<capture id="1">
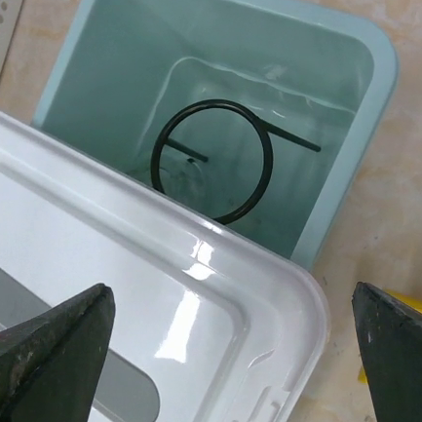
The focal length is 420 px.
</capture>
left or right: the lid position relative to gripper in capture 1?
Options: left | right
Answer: left
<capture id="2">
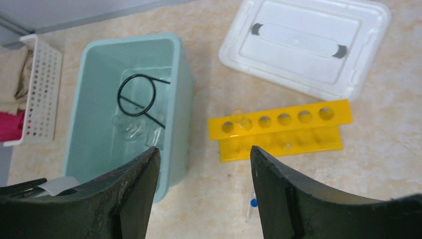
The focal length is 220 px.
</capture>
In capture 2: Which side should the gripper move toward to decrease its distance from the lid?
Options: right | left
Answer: right
